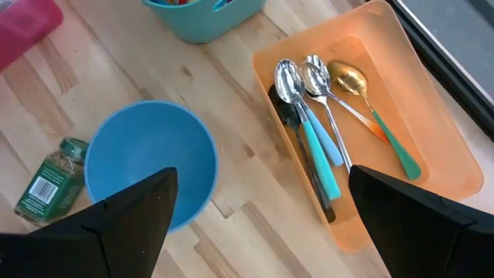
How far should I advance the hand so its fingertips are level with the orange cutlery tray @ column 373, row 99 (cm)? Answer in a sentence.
Projected onto the approach axis, the distance from the fingertips to the orange cutlery tray @ column 373, row 99 comes to 26 cm.
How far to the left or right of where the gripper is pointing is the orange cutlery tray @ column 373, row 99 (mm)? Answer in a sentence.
The lateral offset of the orange cutlery tray @ column 373, row 99 from the gripper fingertips is 171 mm to the right.
